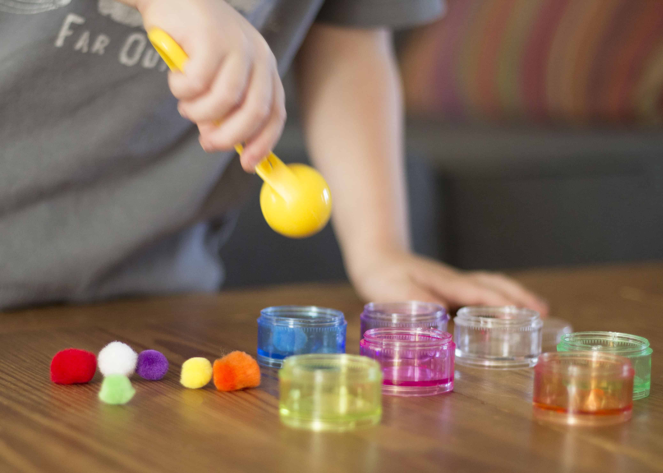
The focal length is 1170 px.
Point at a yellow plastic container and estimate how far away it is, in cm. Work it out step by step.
Position in the image: (330, 392)
Edge pixels: (280, 389), (380, 392)
Apparent size = √((380 - 280)² + (392 - 389)²) = 100 px
True size ≈ 4.5 cm
Depth = focal length × true size / apparent size = 1170 × 4.5 / 100 = 52.6 cm
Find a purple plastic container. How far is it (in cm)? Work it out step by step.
Position in the image: (412, 360)
Edge pixels: (359, 342), (453, 373)
Apparent size = √((453 - 359)² + (373 - 342)²) = 99 px
True size ≈ 4.8 cm
Depth = focal length × true size / apparent size = 1170 × 4.8 / 99 = 56.7 cm
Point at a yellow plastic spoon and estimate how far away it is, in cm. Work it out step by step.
Position in the image: (282, 181)
Edge pixels: (151, 30), (320, 228)
Apparent size = √((320 - 151)² + (228 - 30)²) = 260 px
True size ≈ 13.6 cm
Depth = focal length × true size / apparent size = 1170 × 13.6 / 260 = 61.2 cm
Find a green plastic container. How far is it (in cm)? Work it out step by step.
Position in the image: (616, 348)
Edge pixels: (567, 333), (651, 369)
Apparent size = √((651 - 567)² + (369 - 333)²) = 91 px
True size ≈ 4.7 cm
Depth = focal length × true size / apparent size = 1170 × 4.7 / 91 = 60.4 cm
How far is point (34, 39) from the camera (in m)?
0.77
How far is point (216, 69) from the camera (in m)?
0.57
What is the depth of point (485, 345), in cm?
64.8
